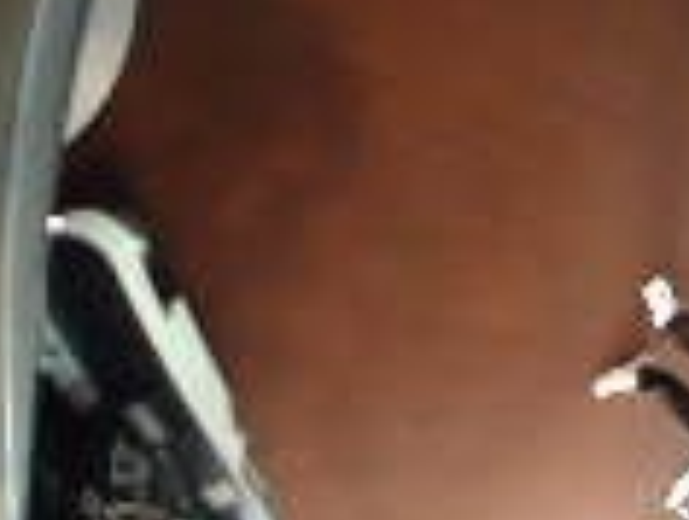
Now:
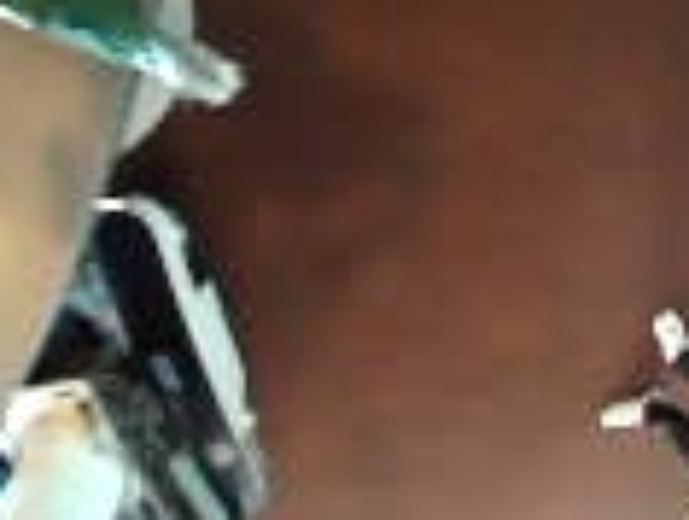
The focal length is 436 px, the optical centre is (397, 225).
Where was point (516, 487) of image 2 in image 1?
[510, 459]
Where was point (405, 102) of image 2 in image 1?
[391, 65]
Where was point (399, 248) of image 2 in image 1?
[388, 231]
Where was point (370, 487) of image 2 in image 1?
[366, 479]
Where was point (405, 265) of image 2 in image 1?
[395, 250]
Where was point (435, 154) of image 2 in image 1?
[424, 124]
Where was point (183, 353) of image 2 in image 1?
[166, 400]
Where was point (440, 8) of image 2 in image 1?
out of view
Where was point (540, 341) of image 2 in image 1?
[533, 316]
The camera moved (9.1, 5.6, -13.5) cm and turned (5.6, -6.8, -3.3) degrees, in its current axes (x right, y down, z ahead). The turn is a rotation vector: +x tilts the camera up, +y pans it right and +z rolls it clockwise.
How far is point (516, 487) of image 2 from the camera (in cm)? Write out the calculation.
Match in image 1: (510, 459)
Lens distortion: too large to triangulate
Depth by eye ≈ 153.6 cm
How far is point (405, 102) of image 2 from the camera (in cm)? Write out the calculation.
Match in image 1: (391, 65)
Lens distortion: small
With the camera's turn undone = (391, 65) rotated by (-5.6, 6.8, 3.3) degrees = (450, 112)
Disparity in x = 450 - 405 = 45 px
Pixels from centre = 450 - 397 = 53 px
Depth = (focal length × move right - pixels from centre × move ahead) / disparity = (436 × 9.1 - 53 × (-13.5)) / 45 = (3967.6 - (-715.5)) / 45 = 4683.1 / 45 = 104.1 cm
